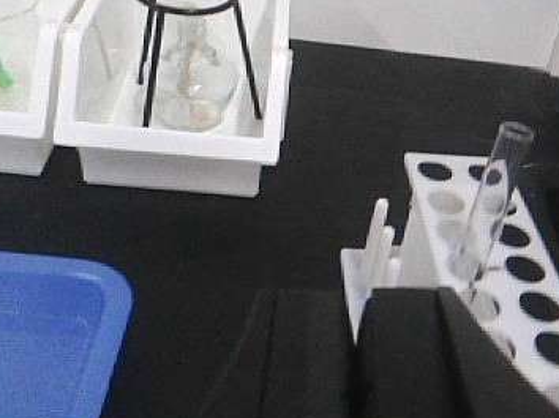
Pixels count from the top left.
How far off is pixel (409, 40) from whoever took this picture? [mm] Answer in JSON.
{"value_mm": 813}

Need depth of pixel (386, 259) from the camera. [mm] Answer in JSON.
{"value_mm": 483}

Guess how far the white rack at (543, 305) is from the lens. [mm] Answer in JSON.
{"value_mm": 413}

camera to pixel (408, 303) distance pls
[mm] Answer in JSON.
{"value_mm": 111}

For pixel (187, 404) and pixel (335, 71), whose distance to the camera is larger? Answer in JSON.
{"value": "pixel (335, 71)"}

Does pixel (180, 267) or pixel (532, 177) sit farther from the camera? Answer in JSON.
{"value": "pixel (532, 177)"}

From pixel (532, 177), how far is the white rack at (543, 305)? [mm] Answer in JSON.
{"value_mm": 273}

